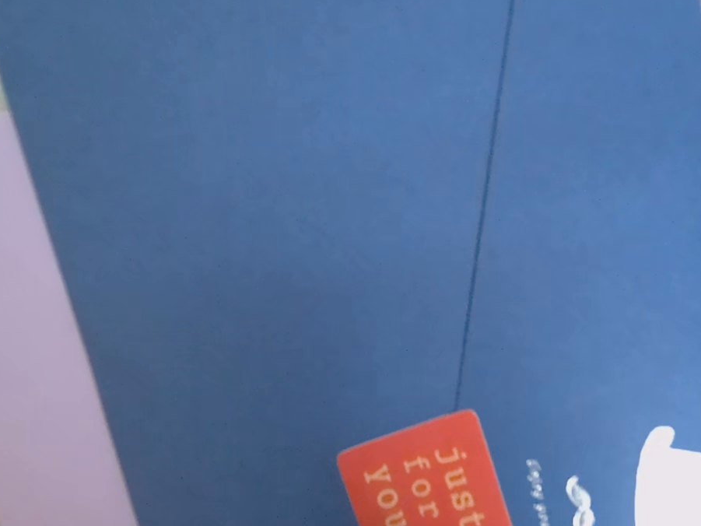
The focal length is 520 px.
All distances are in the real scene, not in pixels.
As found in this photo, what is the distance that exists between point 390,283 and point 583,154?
3.9 cm

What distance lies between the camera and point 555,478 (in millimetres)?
88

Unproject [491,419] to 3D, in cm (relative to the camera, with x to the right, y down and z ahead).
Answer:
(2.4, 2.5, 8.8)

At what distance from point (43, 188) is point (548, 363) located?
0.09 meters

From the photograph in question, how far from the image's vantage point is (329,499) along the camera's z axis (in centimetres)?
8.9

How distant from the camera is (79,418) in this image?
8.8 cm

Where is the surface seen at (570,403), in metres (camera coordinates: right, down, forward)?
(0.038, 0.023, 0.088)

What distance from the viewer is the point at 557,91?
86 millimetres

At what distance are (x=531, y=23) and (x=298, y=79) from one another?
39mm

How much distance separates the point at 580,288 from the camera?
88 millimetres

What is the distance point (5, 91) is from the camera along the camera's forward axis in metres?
0.09

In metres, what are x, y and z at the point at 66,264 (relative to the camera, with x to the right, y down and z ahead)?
(-0.045, 0.000, 0.087)

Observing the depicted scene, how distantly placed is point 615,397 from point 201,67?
0.09 metres

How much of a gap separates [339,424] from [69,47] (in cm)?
7.0

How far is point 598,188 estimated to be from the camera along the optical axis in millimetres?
87

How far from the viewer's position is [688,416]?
8.8 centimetres

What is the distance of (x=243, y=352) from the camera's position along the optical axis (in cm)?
8.8
